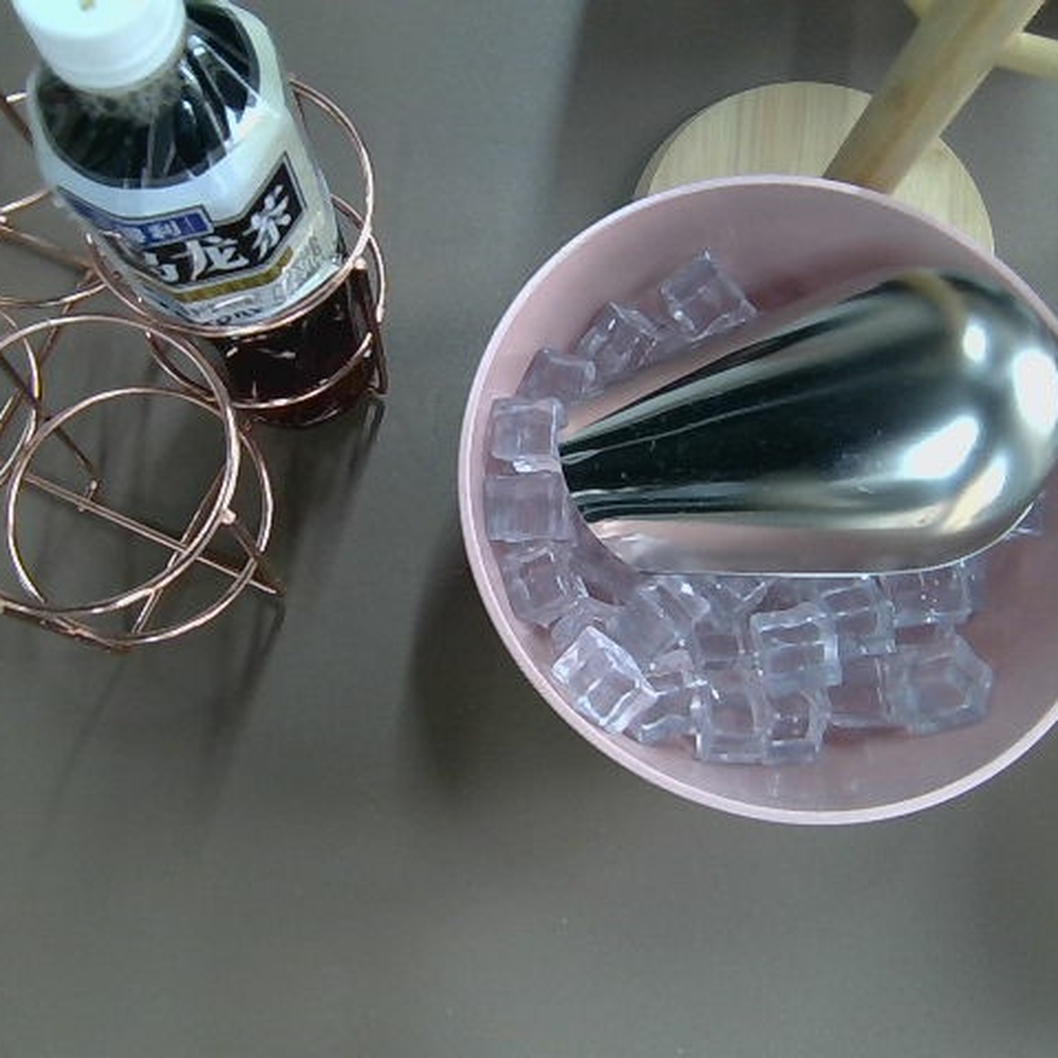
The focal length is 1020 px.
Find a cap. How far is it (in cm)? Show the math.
Pixel: (102, 45)
Edges: (38, 47), (179, 47)
Apparent size = 179 - 38 = 141 px
Real size ~ 2.7 cm
Distance from the camera = focal length * real size / apparent size = 1020 * 2.7 / 141 = 19.5 cm
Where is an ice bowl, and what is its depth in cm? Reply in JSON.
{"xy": [787, 236], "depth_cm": 34.3}
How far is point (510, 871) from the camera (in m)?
0.368
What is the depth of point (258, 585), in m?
0.383
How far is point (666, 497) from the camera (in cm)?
30.8
